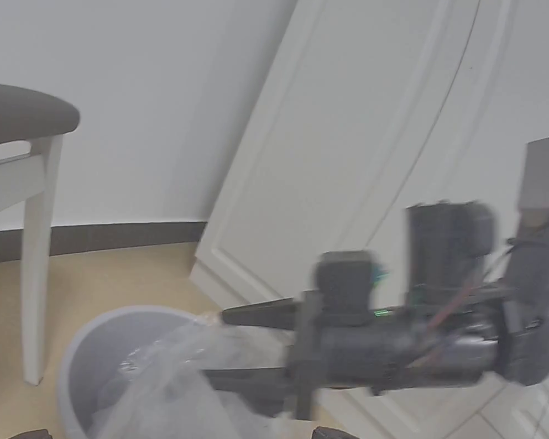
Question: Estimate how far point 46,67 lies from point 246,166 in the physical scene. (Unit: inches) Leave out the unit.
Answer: 20.3

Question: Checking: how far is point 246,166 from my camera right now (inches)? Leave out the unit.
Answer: 29.6

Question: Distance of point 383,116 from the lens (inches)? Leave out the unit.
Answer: 23.6

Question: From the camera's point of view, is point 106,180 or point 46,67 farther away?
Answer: point 106,180

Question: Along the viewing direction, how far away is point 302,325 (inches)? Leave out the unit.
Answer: 7.2

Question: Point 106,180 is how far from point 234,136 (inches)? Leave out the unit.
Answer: 20.0

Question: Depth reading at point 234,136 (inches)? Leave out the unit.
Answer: 41.8

